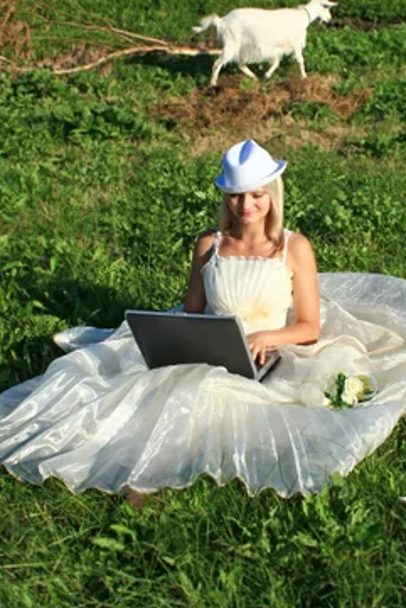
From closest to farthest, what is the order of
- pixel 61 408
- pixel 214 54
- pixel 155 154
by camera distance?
1. pixel 61 408
2. pixel 155 154
3. pixel 214 54

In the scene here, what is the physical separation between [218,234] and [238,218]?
228 mm

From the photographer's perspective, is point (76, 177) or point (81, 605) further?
point (76, 177)

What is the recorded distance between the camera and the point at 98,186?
27.7ft

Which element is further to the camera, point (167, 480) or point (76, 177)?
point (76, 177)

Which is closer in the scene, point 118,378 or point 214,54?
point 118,378

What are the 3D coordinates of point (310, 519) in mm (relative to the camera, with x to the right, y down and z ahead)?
(392, 779, 3813)

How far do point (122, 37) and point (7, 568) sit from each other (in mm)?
10946

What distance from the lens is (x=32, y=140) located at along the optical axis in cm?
963

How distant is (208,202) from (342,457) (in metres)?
4.00

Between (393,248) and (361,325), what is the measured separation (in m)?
1.70

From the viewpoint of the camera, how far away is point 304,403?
4342 millimetres

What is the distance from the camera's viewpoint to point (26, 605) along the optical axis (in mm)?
3614

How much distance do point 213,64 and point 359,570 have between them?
33.4 feet

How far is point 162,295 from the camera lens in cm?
629

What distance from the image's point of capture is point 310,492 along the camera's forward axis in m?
3.83

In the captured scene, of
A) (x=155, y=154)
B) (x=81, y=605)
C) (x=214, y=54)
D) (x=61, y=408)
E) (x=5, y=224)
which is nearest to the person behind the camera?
(x=81, y=605)

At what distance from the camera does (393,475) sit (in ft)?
13.4

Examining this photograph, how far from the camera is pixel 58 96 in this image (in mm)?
11343

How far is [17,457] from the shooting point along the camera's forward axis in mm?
4185

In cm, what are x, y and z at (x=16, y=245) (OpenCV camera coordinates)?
(-129, -41, 719)

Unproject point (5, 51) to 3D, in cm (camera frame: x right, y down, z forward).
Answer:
(-245, -313, 1279)

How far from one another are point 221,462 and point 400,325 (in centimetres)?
152
